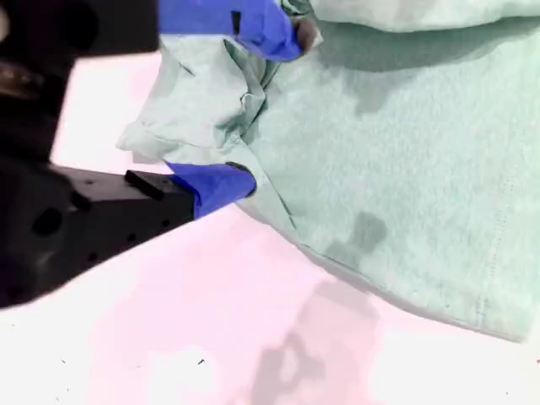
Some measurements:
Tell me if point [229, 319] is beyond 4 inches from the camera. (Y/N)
Y
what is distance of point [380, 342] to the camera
7 inches
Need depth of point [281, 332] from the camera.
8 inches
